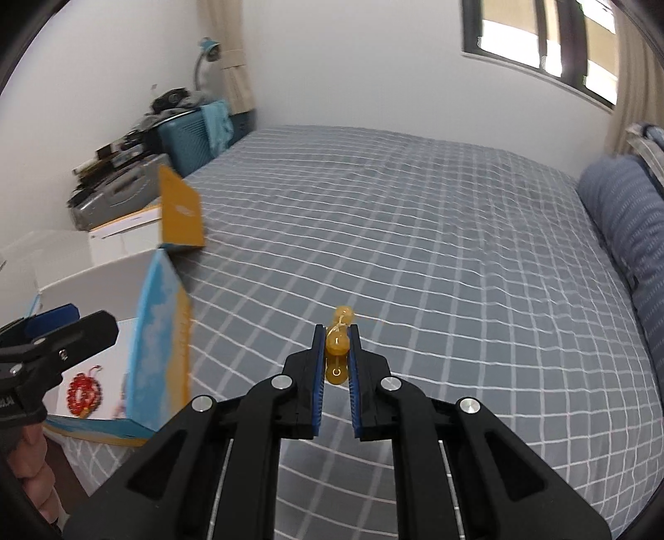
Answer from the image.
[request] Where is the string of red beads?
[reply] In the open box on the left
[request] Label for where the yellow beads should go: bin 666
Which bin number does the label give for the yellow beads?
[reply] Bin 666
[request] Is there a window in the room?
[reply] Yes, there is a window at the upper right.
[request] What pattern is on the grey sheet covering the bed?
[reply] White grid lines
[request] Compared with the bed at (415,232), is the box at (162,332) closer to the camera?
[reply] yes
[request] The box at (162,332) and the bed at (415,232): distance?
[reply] 47.4cm
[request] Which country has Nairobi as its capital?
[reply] Kenya
